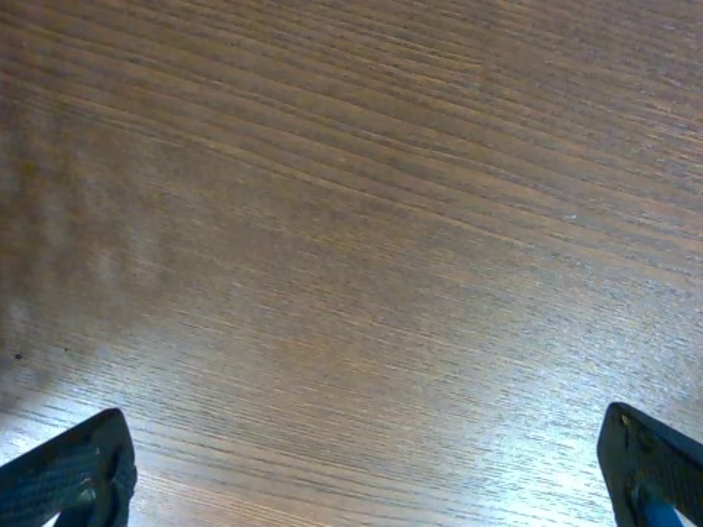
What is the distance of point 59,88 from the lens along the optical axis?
0.654 feet

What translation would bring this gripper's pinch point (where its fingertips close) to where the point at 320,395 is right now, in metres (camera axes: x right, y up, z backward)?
(-0.018, -0.030, -0.136)

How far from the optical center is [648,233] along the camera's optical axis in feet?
0.615

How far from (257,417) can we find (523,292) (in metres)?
0.142

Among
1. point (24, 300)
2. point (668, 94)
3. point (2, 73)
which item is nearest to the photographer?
point (668, 94)

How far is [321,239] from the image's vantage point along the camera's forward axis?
8.10 inches

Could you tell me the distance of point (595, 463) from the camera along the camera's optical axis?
0.224 meters

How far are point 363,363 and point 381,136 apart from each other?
0.103 meters

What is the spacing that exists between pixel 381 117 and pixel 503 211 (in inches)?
2.44

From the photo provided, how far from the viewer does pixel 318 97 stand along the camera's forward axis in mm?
188

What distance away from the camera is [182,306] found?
0.225 meters

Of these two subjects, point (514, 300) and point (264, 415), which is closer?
point (514, 300)

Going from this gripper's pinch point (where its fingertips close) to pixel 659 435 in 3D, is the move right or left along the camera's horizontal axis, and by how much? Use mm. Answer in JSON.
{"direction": "right", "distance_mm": 50}

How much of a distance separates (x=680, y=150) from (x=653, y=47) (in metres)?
0.040

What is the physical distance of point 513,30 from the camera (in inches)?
6.75

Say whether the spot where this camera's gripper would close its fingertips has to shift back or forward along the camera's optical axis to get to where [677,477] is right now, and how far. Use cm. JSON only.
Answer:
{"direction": "back", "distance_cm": 2.5}

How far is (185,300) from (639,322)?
203 mm

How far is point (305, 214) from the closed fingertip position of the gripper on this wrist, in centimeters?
12.3

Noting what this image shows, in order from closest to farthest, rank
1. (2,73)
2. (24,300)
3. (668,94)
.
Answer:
(668,94)
(2,73)
(24,300)

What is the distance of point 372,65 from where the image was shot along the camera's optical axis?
0.181m

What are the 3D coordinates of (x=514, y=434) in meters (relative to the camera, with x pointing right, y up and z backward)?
(0.078, -0.082, -0.224)

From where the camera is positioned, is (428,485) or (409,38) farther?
(428,485)

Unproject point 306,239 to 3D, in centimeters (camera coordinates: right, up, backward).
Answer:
(-1.9, 1.0, -20.7)

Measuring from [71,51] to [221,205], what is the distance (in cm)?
8.4

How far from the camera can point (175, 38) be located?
18.8 centimetres

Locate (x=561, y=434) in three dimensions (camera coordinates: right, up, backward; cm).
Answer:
(10.0, -8.1, -22.1)

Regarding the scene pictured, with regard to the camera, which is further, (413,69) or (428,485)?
(428,485)
